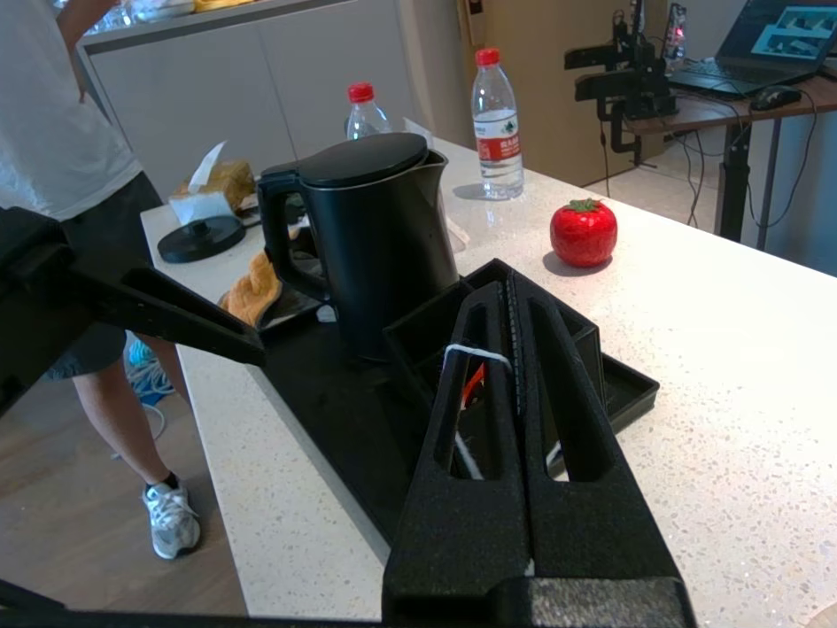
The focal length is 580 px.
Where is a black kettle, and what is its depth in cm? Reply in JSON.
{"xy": [368, 182], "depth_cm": 47.9}
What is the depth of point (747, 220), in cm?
164.0
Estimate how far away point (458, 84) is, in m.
2.577
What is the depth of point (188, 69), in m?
2.034
